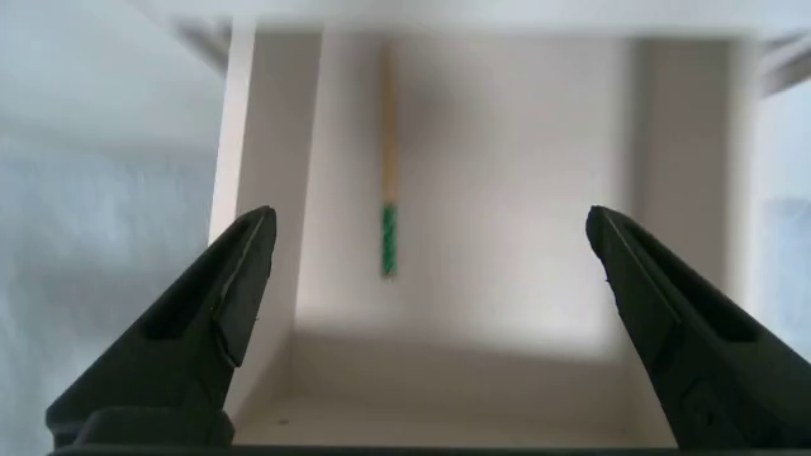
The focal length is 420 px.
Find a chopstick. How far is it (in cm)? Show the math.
Position in the image: (388, 165)
Edges: (388, 44), (390, 276)
Span in pixels = √((390 - 388)² + (276 - 44)²) = 232 px
Real span ≈ 23.9 cm
Depth = focal length · real span / span in pixels = 420 · 23.9 / 232 = 43.3 cm
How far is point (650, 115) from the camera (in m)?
0.36
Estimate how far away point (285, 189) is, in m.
0.38
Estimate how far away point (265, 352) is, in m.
0.36
